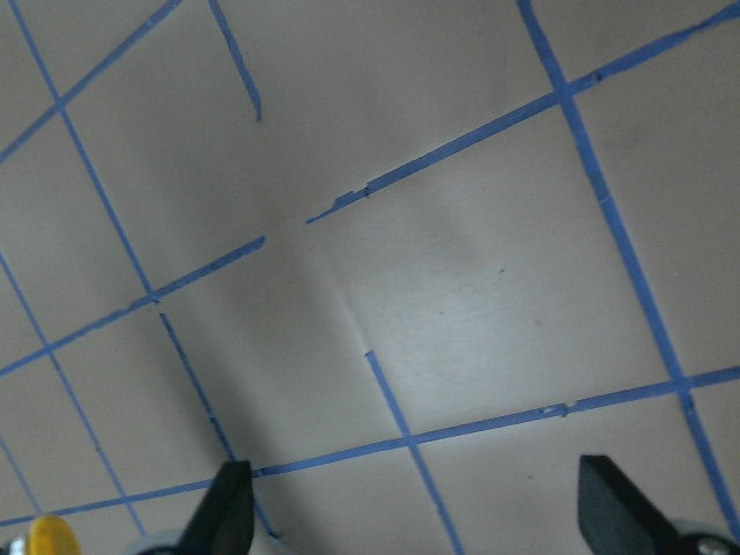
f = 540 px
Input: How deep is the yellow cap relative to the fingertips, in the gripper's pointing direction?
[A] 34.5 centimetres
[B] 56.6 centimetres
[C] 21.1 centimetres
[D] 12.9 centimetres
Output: D
